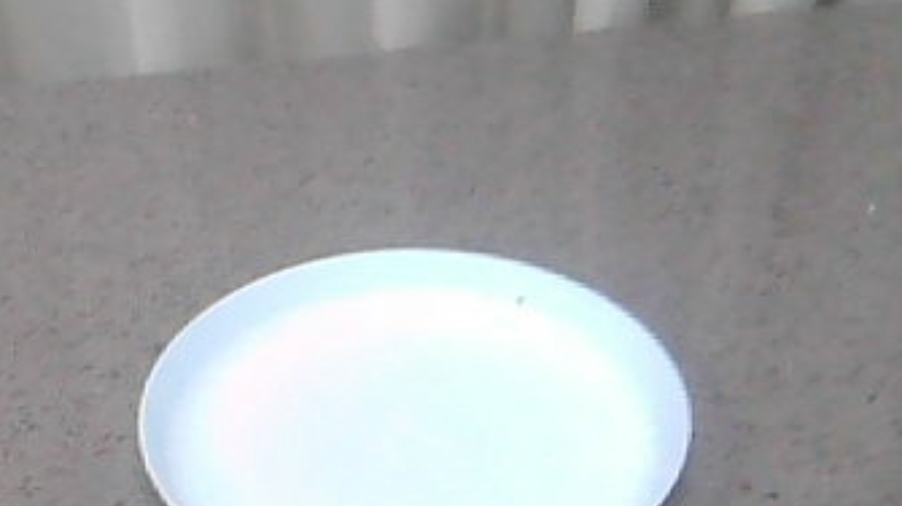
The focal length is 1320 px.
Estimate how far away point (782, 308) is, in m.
0.503
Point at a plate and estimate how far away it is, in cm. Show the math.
Location: (407, 434)
Endpoints: (141, 433), (690, 433)
Size in the image = 690 - 141 = 549 px
Real size ≈ 18.1 cm
Depth = focal length × real size / size in the image = 1320 × 18.1 / 549 = 43.5 cm
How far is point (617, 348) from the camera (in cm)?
47.2
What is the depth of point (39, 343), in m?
0.527
